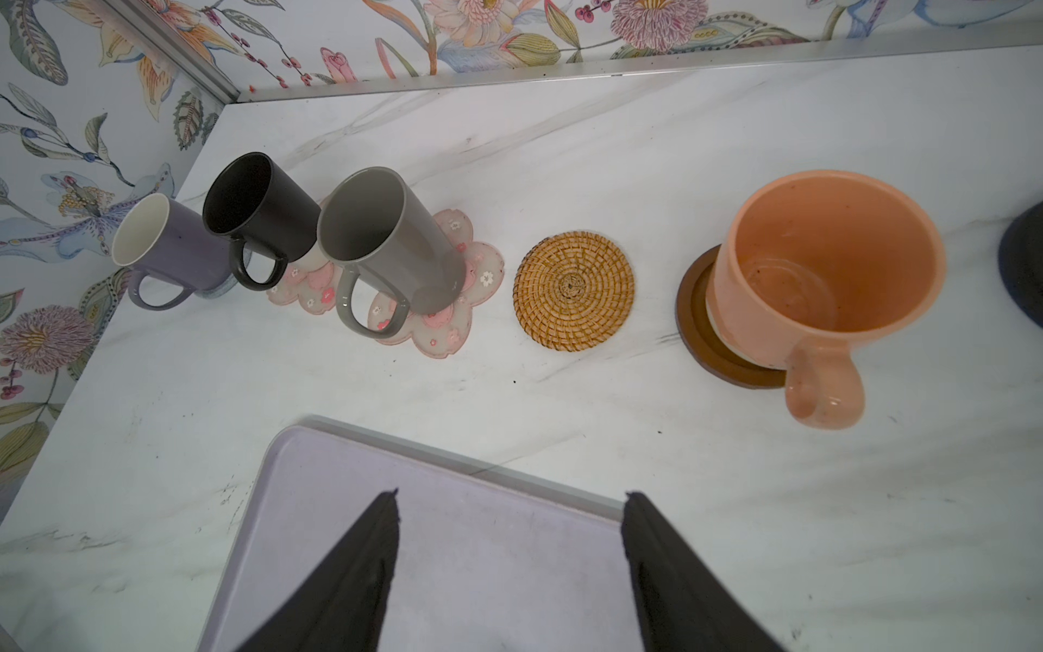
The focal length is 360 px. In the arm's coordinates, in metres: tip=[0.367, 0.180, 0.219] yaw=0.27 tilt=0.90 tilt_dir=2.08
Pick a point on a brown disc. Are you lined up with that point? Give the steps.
Brown disc: at (691, 305)
Going straight down, the gripper lands at: (590, 493)
Error right in the image ≈ 0.090 m
Error up in the image ≈ 0.127 m
Image right, in the arm's axes = (cos(yaw), sin(yaw)) = (cos(0.27), sin(0.27)) = (0.964, 0.267)
Image up, in the arm's axes = (-sin(yaw), cos(yaw)) = (-0.267, 0.964)
Move = error right × image right + error up × image up = 0.090 × (0.964, 0.267) + 0.127 × (-0.267, 0.964) = (0.053, 0.146) m
Target = tip + move = (0.367, 0.180) + (0.053, 0.146) = (0.420, 0.326) m
Length of the move = √(0.053² + 0.146²) = 0.155 m
Lined up (within 0.02 m)? 0.155 ≥ 0.02, so no
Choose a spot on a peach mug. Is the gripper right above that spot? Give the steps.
Peach mug: at (818, 270)
Going straight down, the gripper lands at: (590, 493)
Error right in the image ≈ 0.170 m
Error up in the image ≈ 0.133 m
Image right, in the arm's axes = (cos(yaw), sin(yaw)) = (cos(0.27), sin(0.27)) = (0.964, 0.267)
Image up, in the arm's axes = (-sin(yaw), cos(yaw)) = (-0.267, 0.964)
Move = error right × image right + error up × image up = 0.170 × (0.964, 0.267) + 0.133 × (-0.267, 0.964) = (0.128, 0.174) m
Target = tip + move = (0.367, 0.180) + (0.128, 0.174) = (0.495, 0.354) m
Length of the move = √(0.128² + 0.174²) = 0.216 m
Lined up (within 0.02 m)? 0.216 ≥ 0.02, so no
